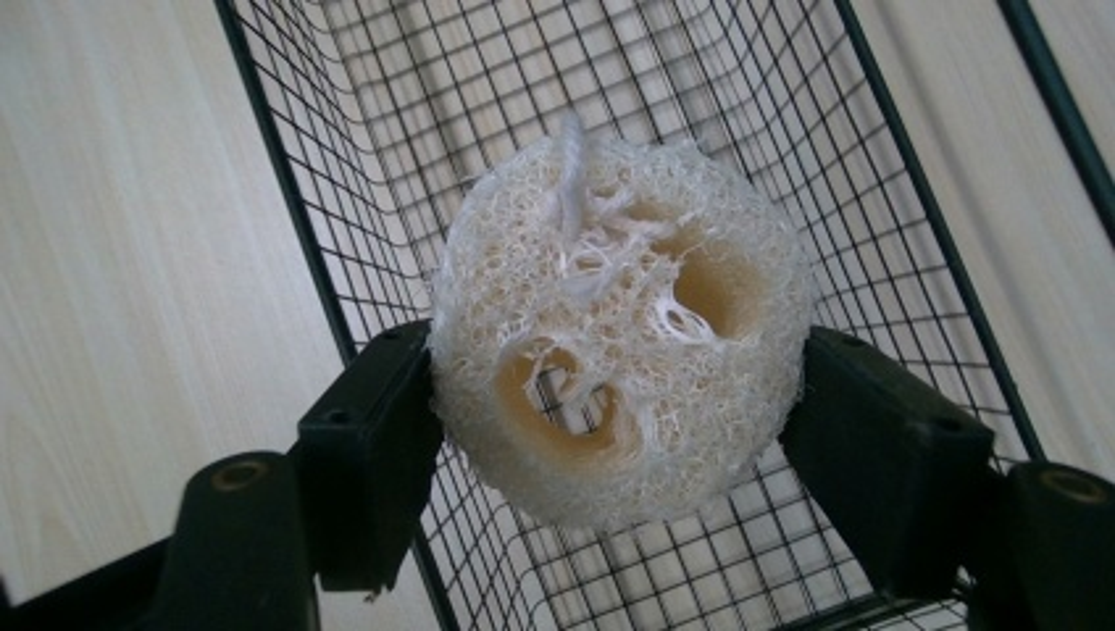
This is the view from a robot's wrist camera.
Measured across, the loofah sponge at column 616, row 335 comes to 0.057 m.
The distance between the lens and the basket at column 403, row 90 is 0.226 m.
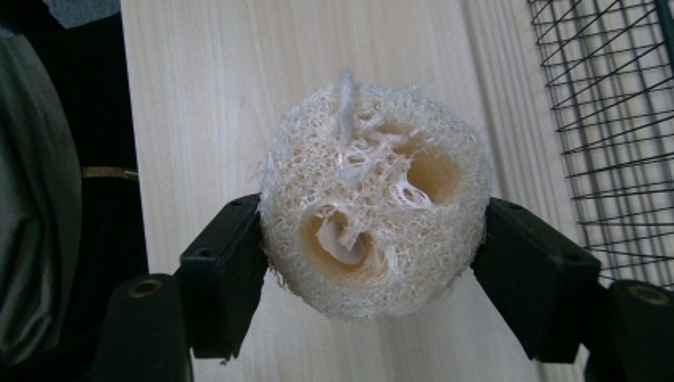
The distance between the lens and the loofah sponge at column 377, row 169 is 0.082 m.
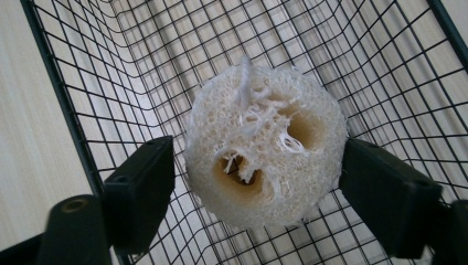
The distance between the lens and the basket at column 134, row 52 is 0.182 m.
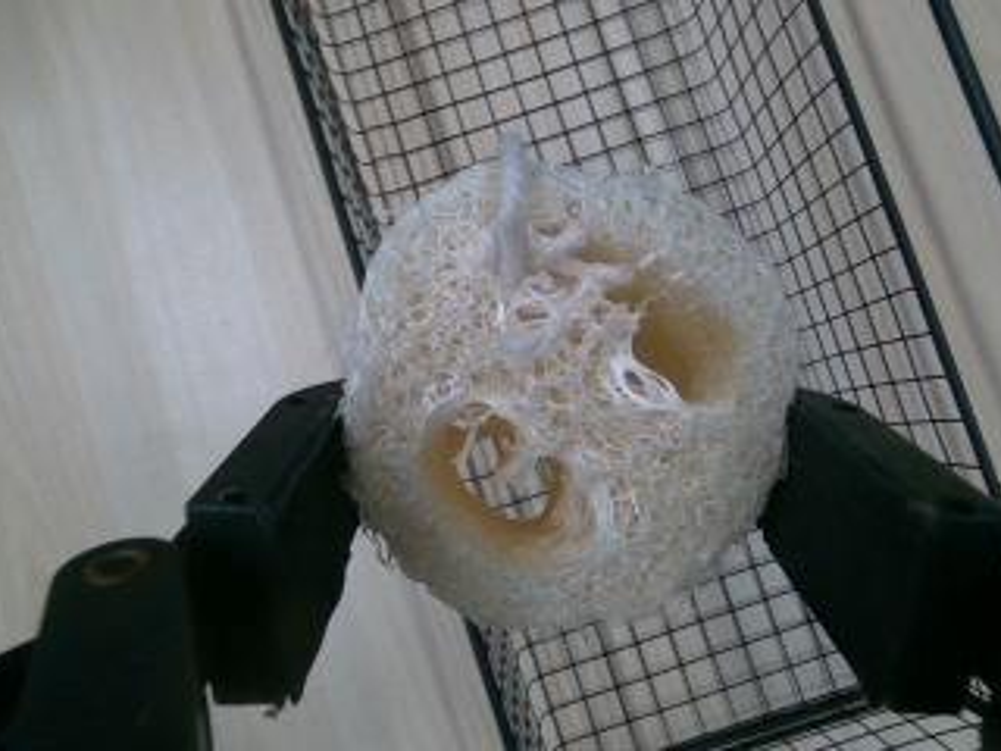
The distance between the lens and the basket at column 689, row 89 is 0.269 m.
